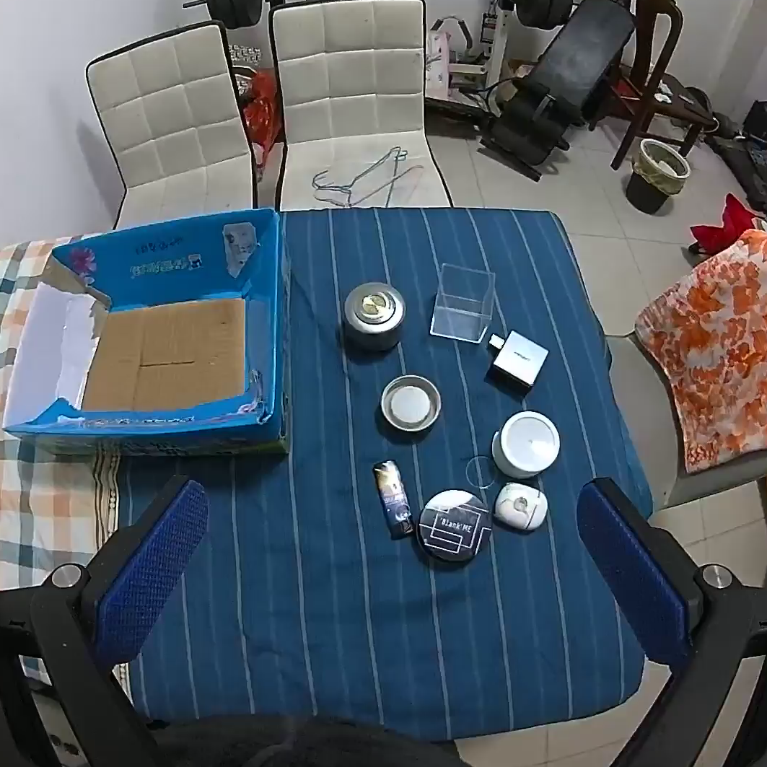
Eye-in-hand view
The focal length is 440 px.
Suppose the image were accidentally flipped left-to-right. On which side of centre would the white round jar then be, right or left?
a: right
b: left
b

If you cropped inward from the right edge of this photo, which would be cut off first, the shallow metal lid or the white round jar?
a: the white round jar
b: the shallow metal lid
a

